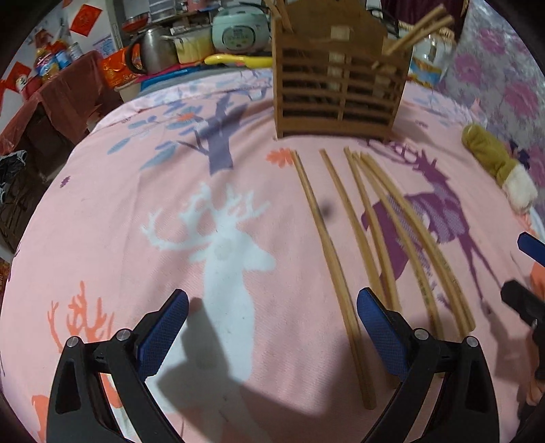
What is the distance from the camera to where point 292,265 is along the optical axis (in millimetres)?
130

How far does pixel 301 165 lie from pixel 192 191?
0.325 ft

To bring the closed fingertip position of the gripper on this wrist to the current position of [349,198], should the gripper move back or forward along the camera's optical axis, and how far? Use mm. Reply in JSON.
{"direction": "forward", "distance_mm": 31}

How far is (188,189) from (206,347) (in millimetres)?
125

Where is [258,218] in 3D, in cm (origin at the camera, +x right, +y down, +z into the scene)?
(-1.1, -1.0, 14.9)

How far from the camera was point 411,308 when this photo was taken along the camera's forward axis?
0.11 metres

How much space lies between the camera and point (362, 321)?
0.10m

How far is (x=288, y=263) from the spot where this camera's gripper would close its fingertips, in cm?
1.8

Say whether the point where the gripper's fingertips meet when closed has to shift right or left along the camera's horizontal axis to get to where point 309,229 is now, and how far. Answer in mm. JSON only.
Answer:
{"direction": "right", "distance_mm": 25}

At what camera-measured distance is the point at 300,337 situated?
106 millimetres

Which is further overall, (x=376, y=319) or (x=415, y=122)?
(x=415, y=122)

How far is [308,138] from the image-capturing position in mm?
211

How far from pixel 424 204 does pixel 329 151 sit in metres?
0.11

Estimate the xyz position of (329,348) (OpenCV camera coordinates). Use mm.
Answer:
(31, 65, 102)

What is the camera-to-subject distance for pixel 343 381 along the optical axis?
0.09 m

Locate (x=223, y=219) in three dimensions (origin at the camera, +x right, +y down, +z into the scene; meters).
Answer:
(-0.036, -0.009, 0.148)

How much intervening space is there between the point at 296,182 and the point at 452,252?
15.4 cm

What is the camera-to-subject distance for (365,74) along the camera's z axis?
0.500 ft

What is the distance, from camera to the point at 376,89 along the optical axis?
16.5cm

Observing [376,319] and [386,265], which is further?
[386,265]

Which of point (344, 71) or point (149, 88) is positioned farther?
point (149, 88)

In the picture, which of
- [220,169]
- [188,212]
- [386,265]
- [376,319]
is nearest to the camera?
[376,319]

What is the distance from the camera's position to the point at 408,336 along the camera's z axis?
6.5cm

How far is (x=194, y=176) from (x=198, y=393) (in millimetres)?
168

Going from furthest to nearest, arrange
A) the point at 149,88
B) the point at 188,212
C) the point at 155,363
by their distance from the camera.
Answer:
the point at 149,88 → the point at 188,212 → the point at 155,363

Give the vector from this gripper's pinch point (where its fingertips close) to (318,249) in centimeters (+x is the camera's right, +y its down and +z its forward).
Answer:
(3.0, -2.3, 0.6)

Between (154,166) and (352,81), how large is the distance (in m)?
0.22
